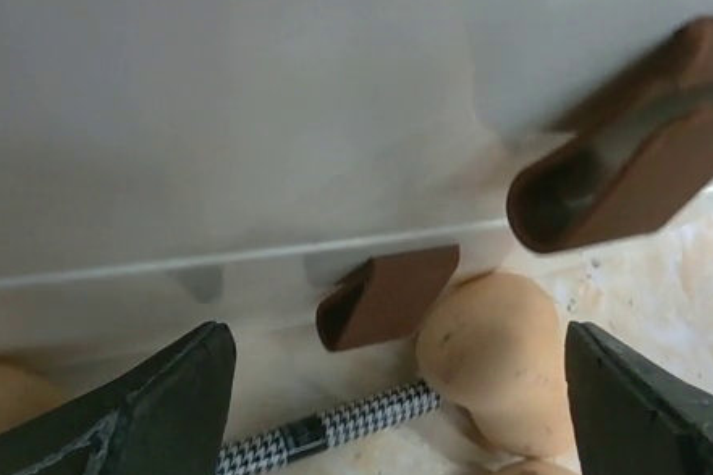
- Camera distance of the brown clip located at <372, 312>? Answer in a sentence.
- The depth of the brown clip located at <372, 312> is 15.4 cm.
